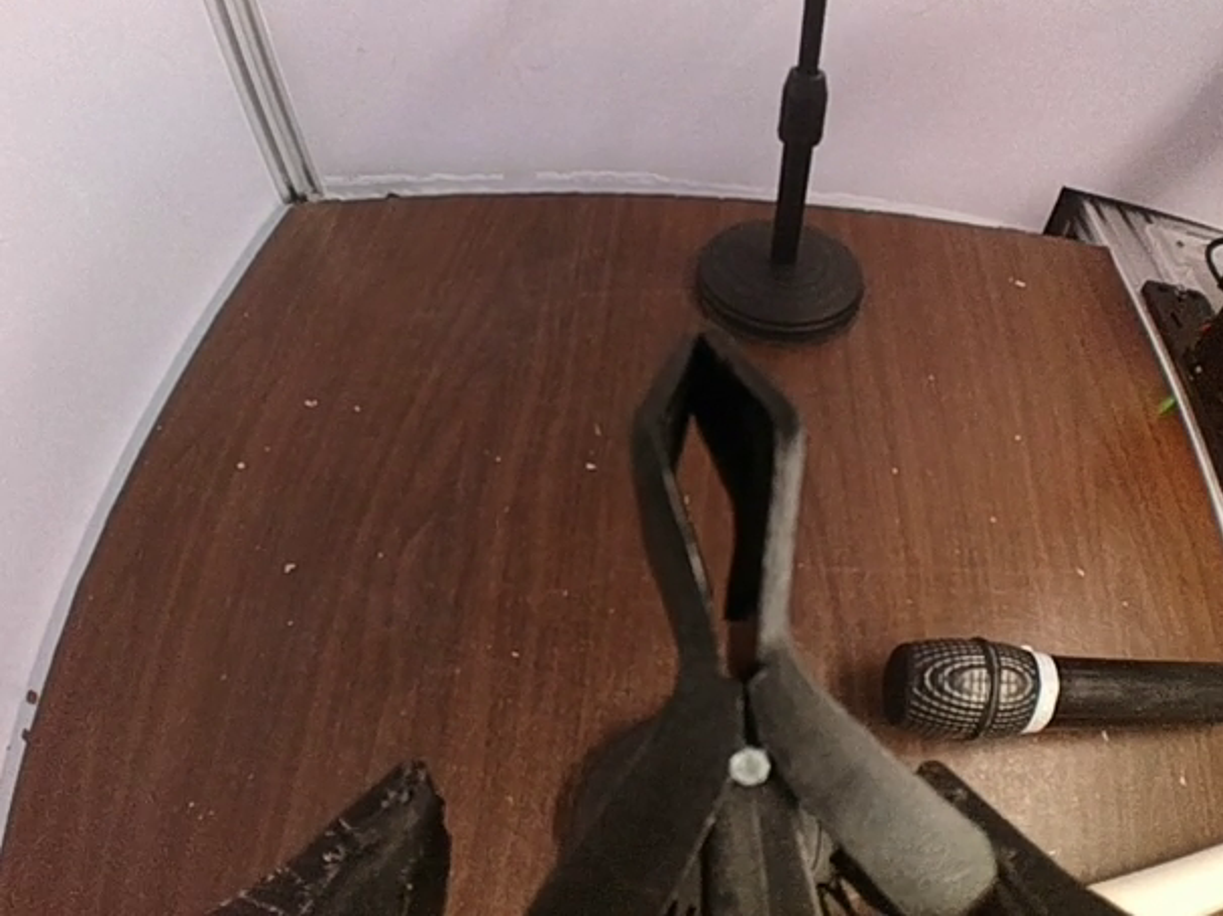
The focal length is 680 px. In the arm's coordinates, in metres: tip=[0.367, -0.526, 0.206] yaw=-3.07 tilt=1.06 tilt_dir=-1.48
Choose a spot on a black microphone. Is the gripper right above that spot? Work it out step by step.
Black microphone: at (949, 689)
Spot straight below the gripper: (671, 805)
Gap right in the image ≈ 0.105 m
Gap up in the image ≈ 0.058 m
Image right, in the arm's axes = (cos(yaw), sin(yaw)) = (cos(-3.07), sin(-3.07)) = (-0.997, -0.072)
Image up, in the arm's axes = (-sin(yaw), cos(yaw)) = (0.072, -0.997)
Move = gap right × image right + gap up × image up = 0.105 × (-0.997, -0.072) + 0.058 × (0.072, -0.997) = (-0.101, -0.065) m
New position = tip + move = (0.367, -0.526) + (-0.101, -0.065) = (0.266, -0.591) m
Distance to move = √((-0.101)² + (-0.065)²) = 0.120 m
Lined up (within 0.02 m)? 0.120 ≥ 0.02, so no
